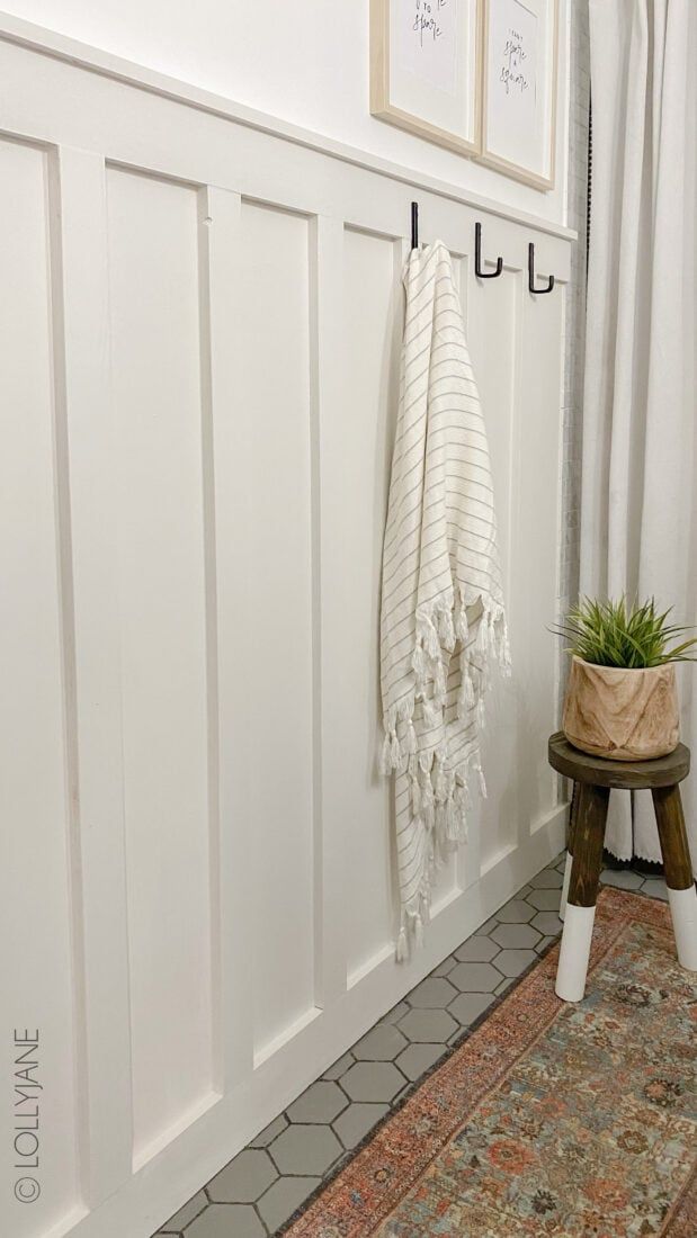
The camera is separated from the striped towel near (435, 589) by 2.55 meters.
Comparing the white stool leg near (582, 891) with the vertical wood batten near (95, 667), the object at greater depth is the white stool leg.
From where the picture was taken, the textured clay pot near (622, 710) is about 2.73 meters away.
